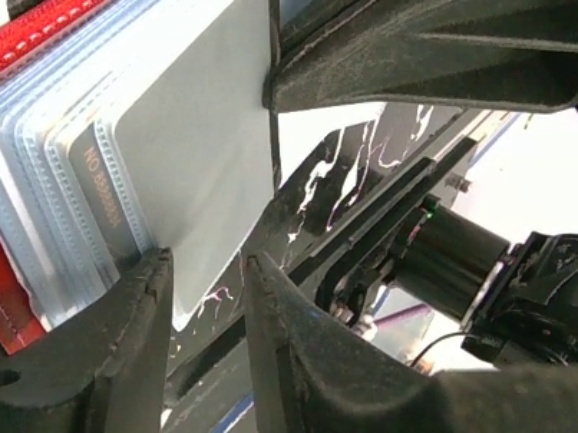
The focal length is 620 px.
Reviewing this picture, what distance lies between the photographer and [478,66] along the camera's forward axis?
0.167 meters

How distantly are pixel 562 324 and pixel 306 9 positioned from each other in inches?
10.33

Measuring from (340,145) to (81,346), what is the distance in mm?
191

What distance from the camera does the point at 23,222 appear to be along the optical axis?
11.1 cm

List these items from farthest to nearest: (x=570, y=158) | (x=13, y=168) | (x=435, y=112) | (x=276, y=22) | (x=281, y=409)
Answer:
(x=570, y=158) → (x=435, y=112) → (x=276, y=22) → (x=13, y=168) → (x=281, y=409)

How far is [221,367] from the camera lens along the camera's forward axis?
0.960 feet

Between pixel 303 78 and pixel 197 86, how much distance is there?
0.103 feet

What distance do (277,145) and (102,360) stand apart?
108 mm

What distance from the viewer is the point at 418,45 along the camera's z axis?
151 mm

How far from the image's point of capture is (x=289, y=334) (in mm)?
92

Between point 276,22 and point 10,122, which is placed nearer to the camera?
point 10,122

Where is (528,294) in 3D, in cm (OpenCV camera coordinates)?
(13.0, 4.2, 36.1)

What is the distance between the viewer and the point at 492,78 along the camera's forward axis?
167 mm

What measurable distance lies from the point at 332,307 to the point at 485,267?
0.098 metres

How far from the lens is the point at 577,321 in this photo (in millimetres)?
345

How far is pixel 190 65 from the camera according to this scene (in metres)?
0.123

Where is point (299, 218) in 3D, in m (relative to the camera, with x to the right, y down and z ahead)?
(0.003, 0.001, 0.265)

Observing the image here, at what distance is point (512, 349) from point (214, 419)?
6.73 inches

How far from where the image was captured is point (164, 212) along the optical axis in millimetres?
140

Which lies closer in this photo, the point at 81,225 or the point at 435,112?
the point at 81,225

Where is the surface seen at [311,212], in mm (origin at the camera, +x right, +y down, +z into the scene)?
(9, -2, 275)

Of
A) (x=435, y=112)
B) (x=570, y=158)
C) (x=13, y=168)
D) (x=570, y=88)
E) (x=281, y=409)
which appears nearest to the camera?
(x=281, y=409)
